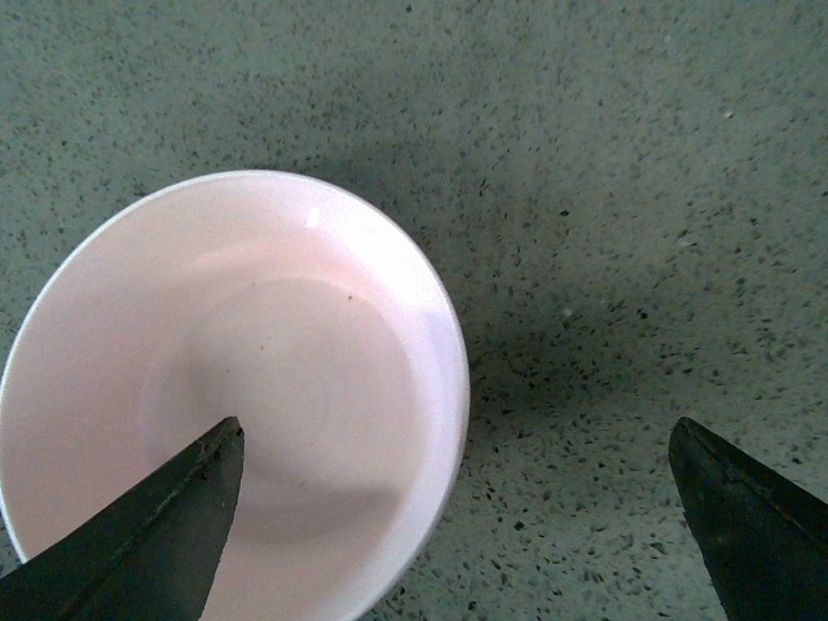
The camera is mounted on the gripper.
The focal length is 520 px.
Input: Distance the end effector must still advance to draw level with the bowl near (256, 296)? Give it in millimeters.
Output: 67
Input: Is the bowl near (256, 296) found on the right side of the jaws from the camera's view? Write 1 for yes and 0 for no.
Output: 0
